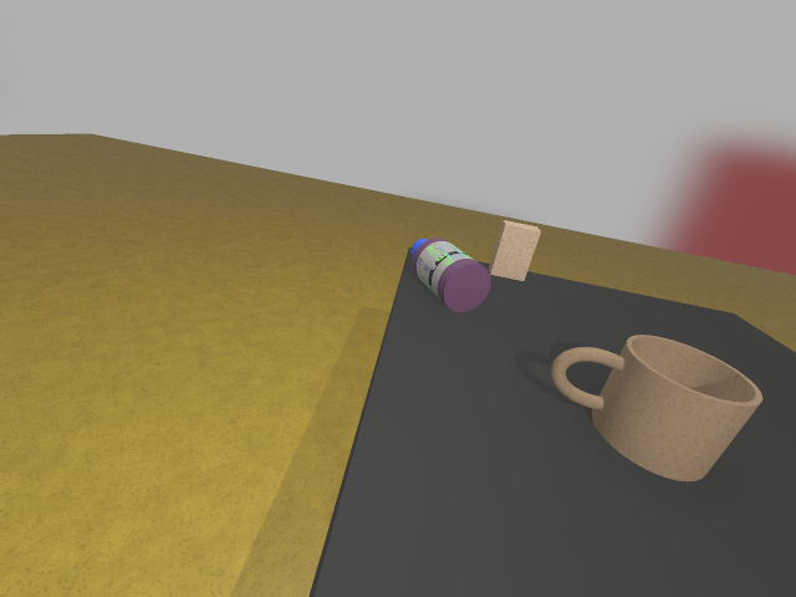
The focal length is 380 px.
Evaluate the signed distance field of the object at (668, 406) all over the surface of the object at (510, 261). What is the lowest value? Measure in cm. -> about 25 centimetres
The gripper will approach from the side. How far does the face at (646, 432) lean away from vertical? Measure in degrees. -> about 0°
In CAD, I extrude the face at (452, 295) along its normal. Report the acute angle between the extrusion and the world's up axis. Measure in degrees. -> about 90°
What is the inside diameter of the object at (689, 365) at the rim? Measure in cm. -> about 7 centimetres
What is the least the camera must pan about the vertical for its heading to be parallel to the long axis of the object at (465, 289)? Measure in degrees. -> about 26°
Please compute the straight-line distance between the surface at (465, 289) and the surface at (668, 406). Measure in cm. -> about 21 centimetres
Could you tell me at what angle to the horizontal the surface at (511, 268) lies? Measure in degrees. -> about 90°
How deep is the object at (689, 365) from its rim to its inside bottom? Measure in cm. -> about 6 centimetres
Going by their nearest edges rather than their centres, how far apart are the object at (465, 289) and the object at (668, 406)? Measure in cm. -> about 14 centimetres
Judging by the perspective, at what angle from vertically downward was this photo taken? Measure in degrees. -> about 65°
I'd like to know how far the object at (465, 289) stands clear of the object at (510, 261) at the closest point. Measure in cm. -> about 8 centimetres
